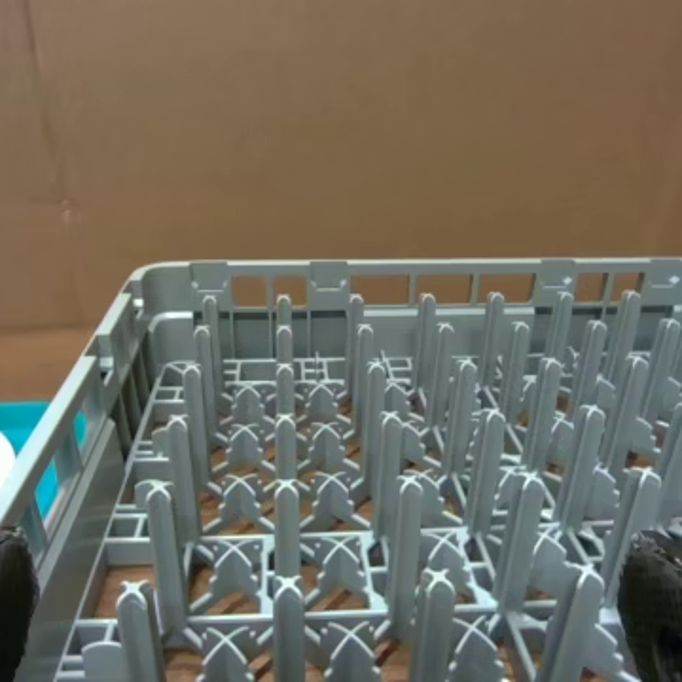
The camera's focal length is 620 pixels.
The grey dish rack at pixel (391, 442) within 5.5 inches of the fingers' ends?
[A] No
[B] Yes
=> A
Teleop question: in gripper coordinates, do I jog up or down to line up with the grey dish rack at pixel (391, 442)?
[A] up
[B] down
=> B
